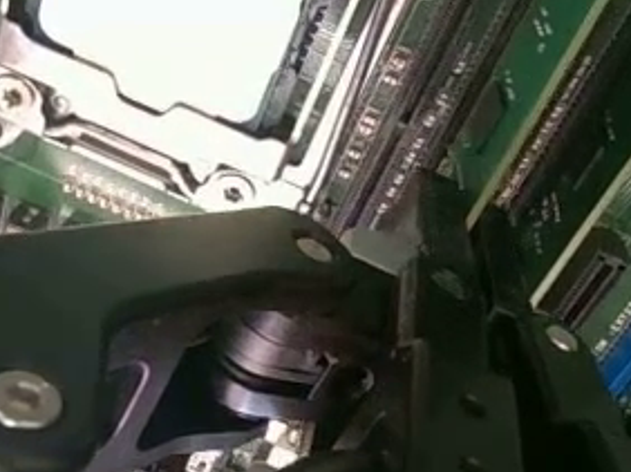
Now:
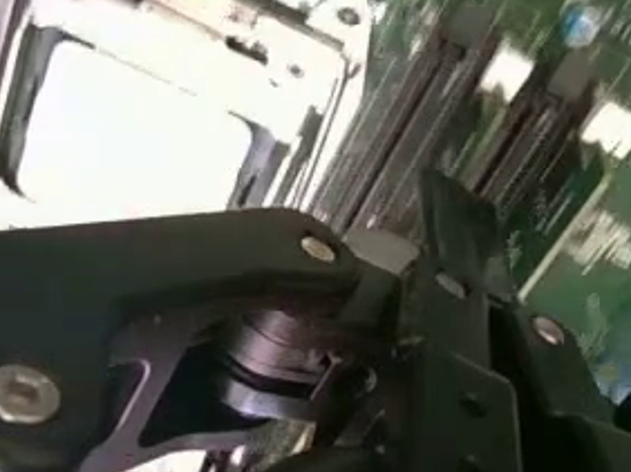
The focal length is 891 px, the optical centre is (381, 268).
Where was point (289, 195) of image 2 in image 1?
[363, 32]
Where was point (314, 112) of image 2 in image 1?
out of view
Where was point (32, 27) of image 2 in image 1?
out of view
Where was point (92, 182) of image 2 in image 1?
[127, 18]
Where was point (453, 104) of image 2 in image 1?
out of view
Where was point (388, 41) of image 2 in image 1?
out of view
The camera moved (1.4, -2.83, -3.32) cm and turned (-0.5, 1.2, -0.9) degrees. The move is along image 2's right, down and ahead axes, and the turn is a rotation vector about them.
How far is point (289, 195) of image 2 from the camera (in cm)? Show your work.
Same point in image 1: (363, 32)
Lens distortion: small
Without the rotation = (363, 32) rotated by (0.5, -1.2, 0.9) degrees = (348, 23)
Parallax in y = 23 - 195 = -172 px
Pixels from centre = 23 - 268 = -245 px
Depth = (focal length * move down - pixels from centre * move ahead) / parallax = (891 * (-2.83) - (-245) * (-3.32)) / (-172) = (-2521.53 - 813.4) / (-172) = -3334.93 / (-172) = 19.4 cm
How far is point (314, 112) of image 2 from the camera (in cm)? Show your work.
Same point in image 1: out of view, so can't triangulate
Depth by eye ~ 18.1 cm
